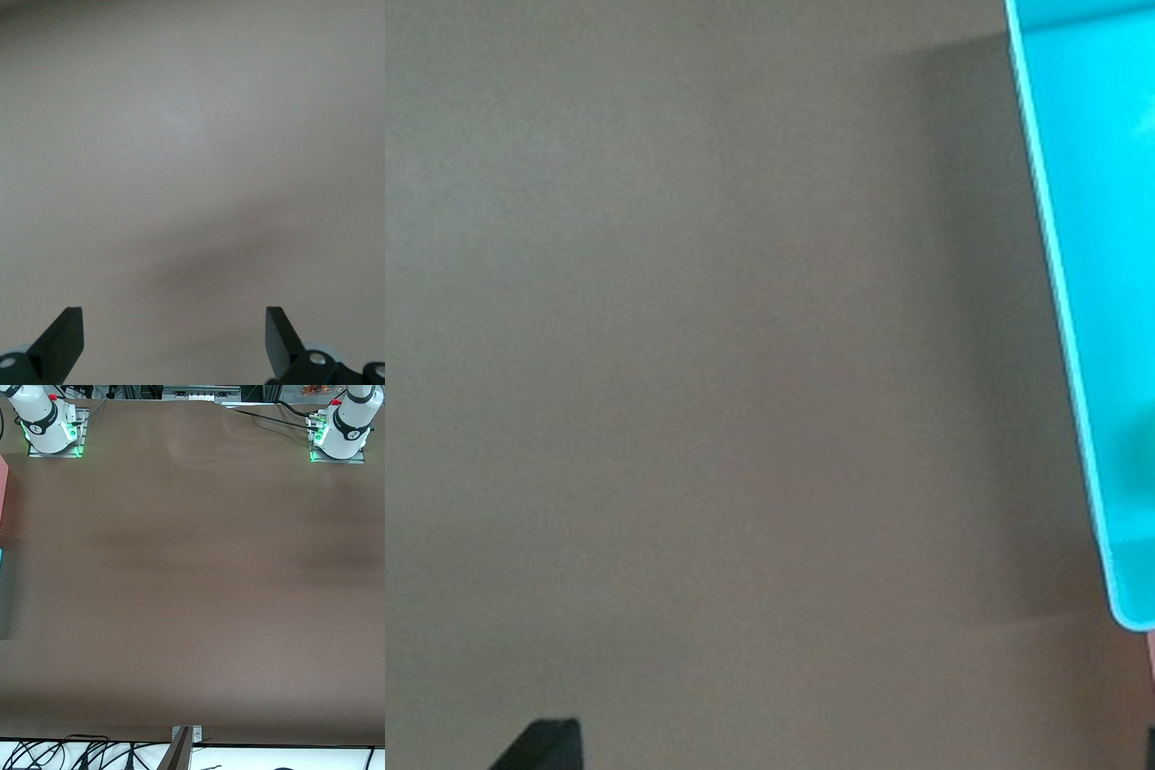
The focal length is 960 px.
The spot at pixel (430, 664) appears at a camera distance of 24.4 inches.
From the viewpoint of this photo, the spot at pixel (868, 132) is 21.1 inches away.
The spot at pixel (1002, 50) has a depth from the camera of 20.4 inches.
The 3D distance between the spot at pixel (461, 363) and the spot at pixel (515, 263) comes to 2.6 inches.
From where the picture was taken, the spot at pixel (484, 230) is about 22.9 inches away.
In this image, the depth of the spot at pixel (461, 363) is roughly 23.4 inches.
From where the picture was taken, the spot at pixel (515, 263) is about 22.9 inches away.
